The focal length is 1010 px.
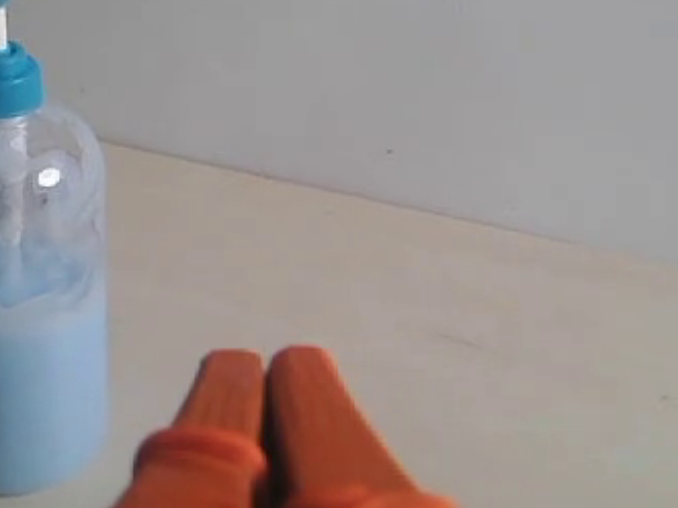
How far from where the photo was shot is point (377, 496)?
88mm

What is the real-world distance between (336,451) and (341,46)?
63.6 cm

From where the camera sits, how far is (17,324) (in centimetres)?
44.3

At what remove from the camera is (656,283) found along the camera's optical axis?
72.0 centimetres

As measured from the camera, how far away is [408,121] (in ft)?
2.39

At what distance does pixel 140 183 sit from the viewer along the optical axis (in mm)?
757

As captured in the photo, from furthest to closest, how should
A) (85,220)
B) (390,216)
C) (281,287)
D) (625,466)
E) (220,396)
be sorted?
1. (390,216)
2. (281,287)
3. (625,466)
4. (85,220)
5. (220,396)

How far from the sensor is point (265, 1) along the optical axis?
703mm

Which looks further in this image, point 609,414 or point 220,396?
point 609,414

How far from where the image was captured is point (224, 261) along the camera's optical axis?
2.244ft

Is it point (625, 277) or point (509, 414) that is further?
point (625, 277)

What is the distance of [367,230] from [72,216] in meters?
0.33

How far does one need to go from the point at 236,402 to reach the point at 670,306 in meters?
0.64

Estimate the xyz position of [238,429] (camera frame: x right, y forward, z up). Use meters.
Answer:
(-0.010, 0.097, -0.016)

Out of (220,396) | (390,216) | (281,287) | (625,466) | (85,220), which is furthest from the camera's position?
(390,216)

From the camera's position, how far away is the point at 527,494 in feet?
1.79

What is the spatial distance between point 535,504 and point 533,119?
275 mm

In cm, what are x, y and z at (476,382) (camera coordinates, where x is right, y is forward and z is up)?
(7.9, 61.3, -7.4)

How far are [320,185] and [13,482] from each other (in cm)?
35.8

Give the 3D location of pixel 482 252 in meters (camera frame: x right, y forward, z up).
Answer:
(0.100, 0.728, 0.002)

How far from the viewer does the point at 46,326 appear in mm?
451

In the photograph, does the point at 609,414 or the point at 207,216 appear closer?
the point at 609,414

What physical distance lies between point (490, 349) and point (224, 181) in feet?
0.82
